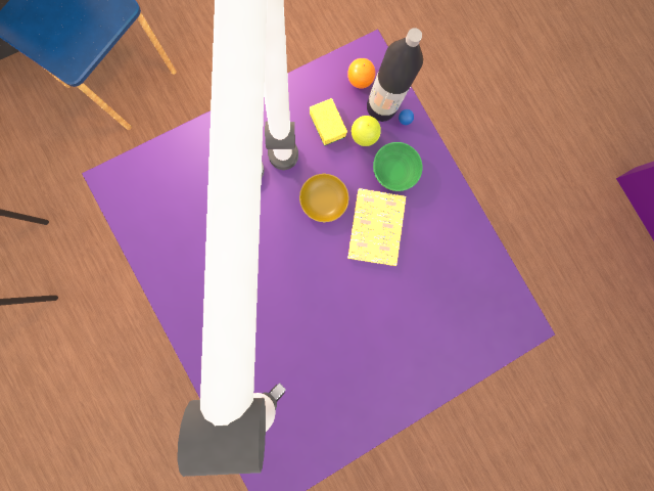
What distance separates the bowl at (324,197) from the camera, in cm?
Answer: about 100.8 centimeters
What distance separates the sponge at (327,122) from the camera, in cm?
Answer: about 99.1 centimeters
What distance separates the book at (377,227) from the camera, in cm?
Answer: about 99.7 centimeters
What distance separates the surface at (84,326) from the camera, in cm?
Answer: about 178.3 centimeters
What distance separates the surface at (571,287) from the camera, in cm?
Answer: about 197.1 centimeters
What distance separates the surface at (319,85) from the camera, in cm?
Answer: about 104.0 centimeters
